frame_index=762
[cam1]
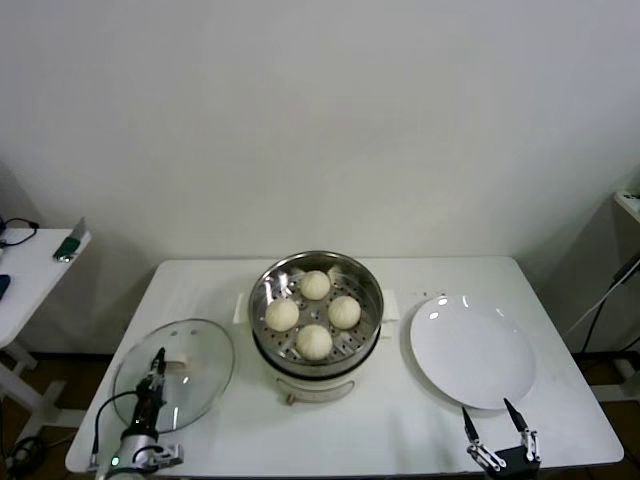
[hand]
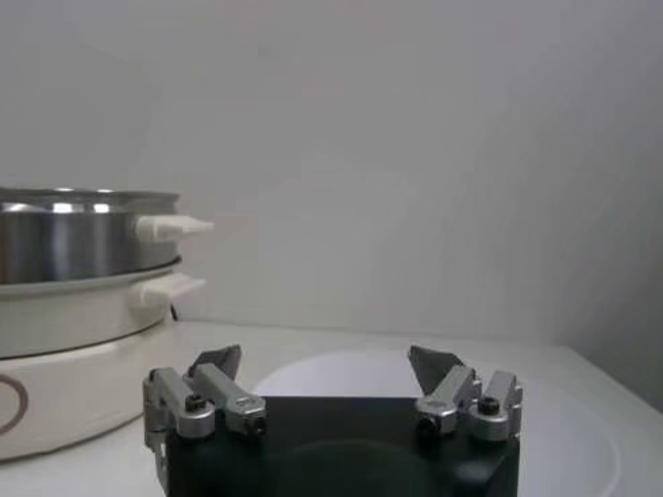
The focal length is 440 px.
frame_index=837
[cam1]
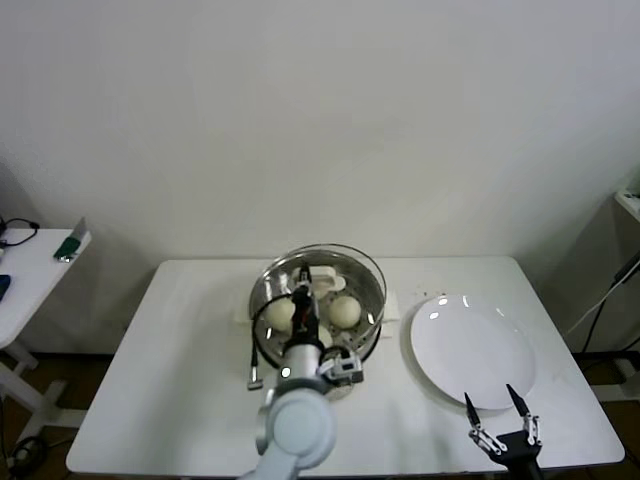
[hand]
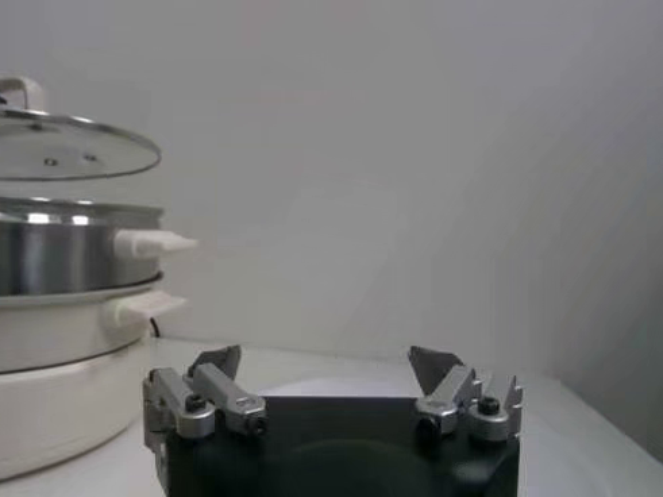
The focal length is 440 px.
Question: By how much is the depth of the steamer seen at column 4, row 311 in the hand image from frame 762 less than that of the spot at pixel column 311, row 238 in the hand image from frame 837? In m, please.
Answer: 0.399 meters

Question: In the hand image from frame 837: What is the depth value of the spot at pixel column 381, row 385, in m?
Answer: 0.615 meters

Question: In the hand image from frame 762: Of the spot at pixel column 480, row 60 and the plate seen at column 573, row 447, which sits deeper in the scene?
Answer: the spot at pixel column 480, row 60

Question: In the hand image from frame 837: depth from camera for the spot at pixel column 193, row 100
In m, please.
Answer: 0.722 meters

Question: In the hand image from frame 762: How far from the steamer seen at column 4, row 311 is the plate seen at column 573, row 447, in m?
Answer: 0.493 meters

